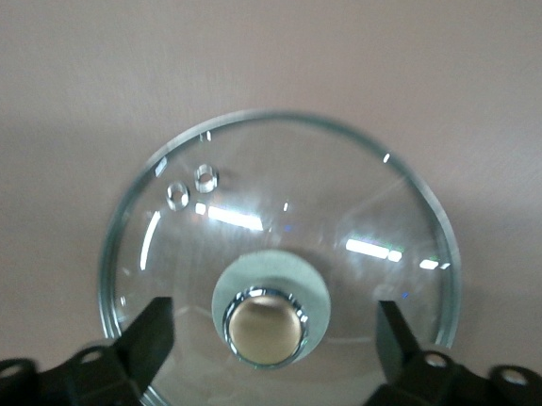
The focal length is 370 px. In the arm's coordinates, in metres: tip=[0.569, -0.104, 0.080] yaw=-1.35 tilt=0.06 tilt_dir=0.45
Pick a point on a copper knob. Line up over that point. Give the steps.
Copper knob: at (267, 329)
Where the gripper would land: (278, 306)
Offset right in the image ≈ -0.006 m
Offset up in the image ≈ -0.012 m
Image right, in the arm's axes = (cos(yaw), sin(yaw)) = (cos(-1.35), sin(-1.35)) = (0.219, -0.976)
Image up, in the arm's axes = (-sin(yaw), cos(yaw)) = (0.976, 0.219)
Move = offset right × image right + offset up × image up = -0.006 × (0.219, -0.976) + (-0.012) × (0.976, 0.219) = (-0.013, 0.003) m
Goal = tip + move = (0.569, -0.104) + (-0.013, 0.003) = (0.556, -0.101) m
Length of the move = √((-0.013)² + 0.003²) = 0.013 m
Already lined up (within 0.02 m)? 0.013 < 0.02, so yes
